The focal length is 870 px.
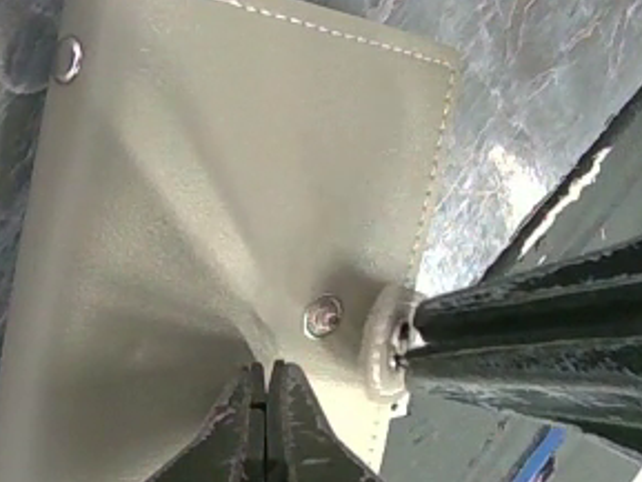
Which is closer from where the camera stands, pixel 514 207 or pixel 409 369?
pixel 409 369

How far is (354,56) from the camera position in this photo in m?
0.146

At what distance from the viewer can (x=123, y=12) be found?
0.397 feet

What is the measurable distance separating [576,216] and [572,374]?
11.7 cm

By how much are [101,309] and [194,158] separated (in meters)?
0.027

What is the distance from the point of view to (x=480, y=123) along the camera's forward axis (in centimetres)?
20.3

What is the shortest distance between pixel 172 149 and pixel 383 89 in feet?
0.136

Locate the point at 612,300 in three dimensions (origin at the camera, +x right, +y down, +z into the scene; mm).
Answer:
(42, 9, 128)

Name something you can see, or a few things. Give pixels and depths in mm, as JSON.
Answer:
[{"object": "card holder", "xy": [221, 141], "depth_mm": 134}]

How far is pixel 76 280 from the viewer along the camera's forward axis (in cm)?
12.6

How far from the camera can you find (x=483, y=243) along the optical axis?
21.3 centimetres

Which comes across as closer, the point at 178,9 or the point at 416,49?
the point at 178,9

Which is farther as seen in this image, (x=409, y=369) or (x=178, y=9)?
(x=409, y=369)

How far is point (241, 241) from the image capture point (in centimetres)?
14.0

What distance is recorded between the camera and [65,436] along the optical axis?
0.131m

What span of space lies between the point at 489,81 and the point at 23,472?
13.2 centimetres

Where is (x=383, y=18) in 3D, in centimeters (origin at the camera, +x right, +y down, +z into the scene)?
(1.2, -4.4, 17.6)

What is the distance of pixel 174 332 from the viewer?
13.7 centimetres
